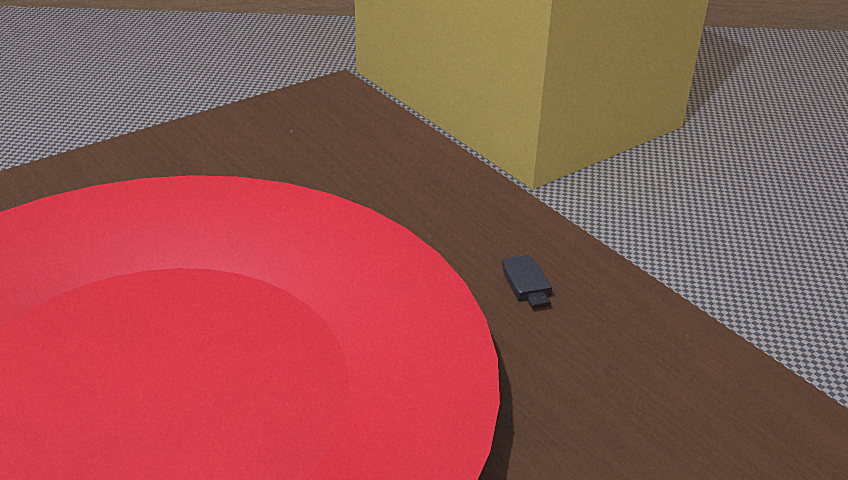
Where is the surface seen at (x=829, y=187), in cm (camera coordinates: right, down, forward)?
(93.6, -12.1, 214.2)

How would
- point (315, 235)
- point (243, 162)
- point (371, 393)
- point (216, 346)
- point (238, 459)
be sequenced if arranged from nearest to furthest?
point (238, 459) → point (371, 393) → point (216, 346) → point (315, 235) → point (243, 162)

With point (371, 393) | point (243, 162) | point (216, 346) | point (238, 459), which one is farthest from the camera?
point (243, 162)

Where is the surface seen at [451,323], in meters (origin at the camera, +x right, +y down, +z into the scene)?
(0.010, 0.031, 0.340)

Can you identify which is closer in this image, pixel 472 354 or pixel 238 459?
pixel 238 459

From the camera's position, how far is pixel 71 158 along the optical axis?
0.455 meters

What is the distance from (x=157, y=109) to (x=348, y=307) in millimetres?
2165

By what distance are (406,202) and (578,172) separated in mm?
1791

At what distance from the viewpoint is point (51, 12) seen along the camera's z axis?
9.452ft

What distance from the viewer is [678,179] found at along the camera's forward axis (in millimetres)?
2159

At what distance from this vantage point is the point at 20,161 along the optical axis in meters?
2.172

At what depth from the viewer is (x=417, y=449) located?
0.965 ft

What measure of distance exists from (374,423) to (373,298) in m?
0.062

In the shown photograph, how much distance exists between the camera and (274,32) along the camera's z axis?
278.9cm

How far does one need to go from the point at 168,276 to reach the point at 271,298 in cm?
4.5

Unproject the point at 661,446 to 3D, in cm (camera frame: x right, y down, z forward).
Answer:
(8.0, 7.0, 31.3)

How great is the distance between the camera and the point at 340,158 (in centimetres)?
46.0

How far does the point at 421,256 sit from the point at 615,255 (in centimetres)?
8.8

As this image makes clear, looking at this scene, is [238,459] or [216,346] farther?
[216,346]

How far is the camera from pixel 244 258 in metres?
0.382

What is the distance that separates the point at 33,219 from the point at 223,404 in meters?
0.134

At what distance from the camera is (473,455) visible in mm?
288
